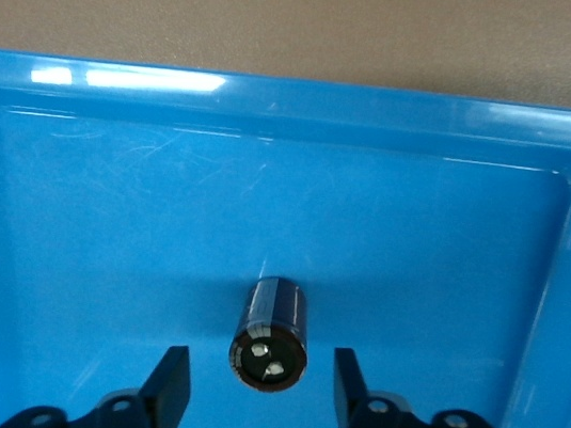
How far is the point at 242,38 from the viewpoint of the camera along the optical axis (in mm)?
171

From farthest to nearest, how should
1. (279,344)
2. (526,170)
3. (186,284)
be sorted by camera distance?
(186,284) > (526,170) > (279,344)

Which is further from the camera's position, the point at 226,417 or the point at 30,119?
the point at 226,417

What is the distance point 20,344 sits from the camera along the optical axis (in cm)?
21.3

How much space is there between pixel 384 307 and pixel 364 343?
0.022 m

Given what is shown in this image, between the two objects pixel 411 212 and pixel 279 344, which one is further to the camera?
pixel 411 212

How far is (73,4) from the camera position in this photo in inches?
6.71

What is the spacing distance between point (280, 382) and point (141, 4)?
0.160m

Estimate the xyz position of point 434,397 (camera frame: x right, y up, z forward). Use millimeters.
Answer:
(78, -95, 210)

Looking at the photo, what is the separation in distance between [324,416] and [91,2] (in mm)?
223

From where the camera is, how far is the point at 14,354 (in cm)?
21.5

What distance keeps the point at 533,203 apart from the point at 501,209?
14mm

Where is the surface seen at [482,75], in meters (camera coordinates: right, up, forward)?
(0.081, 0.057, 0.170)

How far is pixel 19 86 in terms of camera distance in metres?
0.148

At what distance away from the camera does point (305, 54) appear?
17.2 centimetres

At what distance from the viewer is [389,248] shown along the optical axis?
19.1 centimetres

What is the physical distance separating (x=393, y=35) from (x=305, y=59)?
3.6 centimetres

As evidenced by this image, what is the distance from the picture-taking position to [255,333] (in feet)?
0.497

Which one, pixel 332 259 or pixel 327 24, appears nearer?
pixel 327 24

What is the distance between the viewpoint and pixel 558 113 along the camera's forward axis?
0.142m

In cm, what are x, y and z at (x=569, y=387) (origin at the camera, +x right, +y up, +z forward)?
(12.7, -7.8, 18.1)

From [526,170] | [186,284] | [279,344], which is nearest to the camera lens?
[279,344]

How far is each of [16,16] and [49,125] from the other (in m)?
0.044
